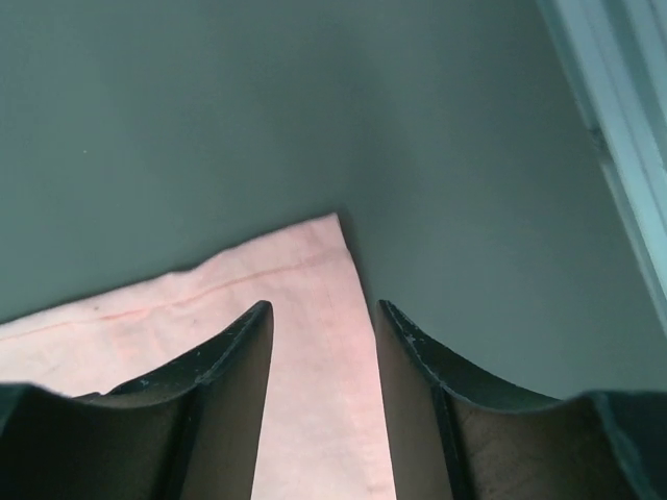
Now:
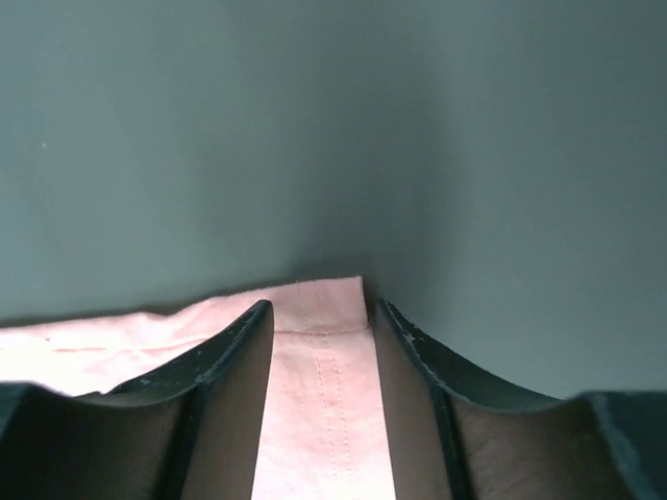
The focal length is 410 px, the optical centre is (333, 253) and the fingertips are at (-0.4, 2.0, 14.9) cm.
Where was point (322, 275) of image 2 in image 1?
[306, 216]
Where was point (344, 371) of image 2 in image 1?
[334, 293]
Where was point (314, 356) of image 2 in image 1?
[309, 286]
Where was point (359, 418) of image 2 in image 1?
[352, 333]
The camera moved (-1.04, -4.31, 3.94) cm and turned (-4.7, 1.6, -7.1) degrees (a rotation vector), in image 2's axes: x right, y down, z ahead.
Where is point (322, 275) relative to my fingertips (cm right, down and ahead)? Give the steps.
Same point in image 1: (306, 216)
Lens distortion: small
Corrected for the turn = (306, 216) rotated by (4.7, -1.6, 7.1) degrees = (301, 178)
Disparity in y = 178 - 275 = -97 px
Pixels from centre = 178 - 253 = -75 px
Depth = (focal length * move down - pixels from centre * move ahead) / disparity = (410 * (-4.31) - (-75) * 3.94) / (-97) = (-1767.1 - (-295.5)) / (-97) = -1471.6 / (-97) = 15.2 cm
Right of the camera = (x - centre x) * depth / focal length = (322 - 333) * 15.2 / 410 = -0.4 cm
Down from the camera = (y - centre y) * depth / focal length = (275 - 253) * 15.2 / 410 = 0.8 cm
Offset = (right, down, depth) - fingertips = (-0.4, 0.8, 15.2) - (-0.4, 2.0, 14.9) = (0.0, -1.2, 0.3) cm
If I closed now, would that point be between the fingertips? maybe
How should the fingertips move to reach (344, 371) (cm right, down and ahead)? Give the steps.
Same point in image 1: (334, 293)
Lens distortion: small
Corrected for the turn = (334, 293) rotated by (4.7, -1.6, 7.1) degrees = (320, 258)
Disparity in y = 258 - 371 = -113 px
Pixels from centre = 258 - 253 = 5 px
Depth = (focal length * move down - pixels from centre * move ahead) / disparity = (410 * (-4.31) - 5 * 3.94) / (-113) = (-1767.1 - 19.7) / (-113) = -1786.8 / (-113) = 15.8 cm
Right of the camera = (x - centre x) * depth / focal length = (344 - 333) * 15.8 / 410 = 0.4 cm
Down from the camera = (y - centre y) * depth / focal length = (371 - 253) * 15.8 / 410 = 4.5 cm
Offset = (right, down, depth) - fingertips = (0.4, 4.5, 15.8) - (-0.4, 2.0, 14.9) = (0.8, 2.5, 0.9) cm
If I closed now, would that point be between the fingertips? no
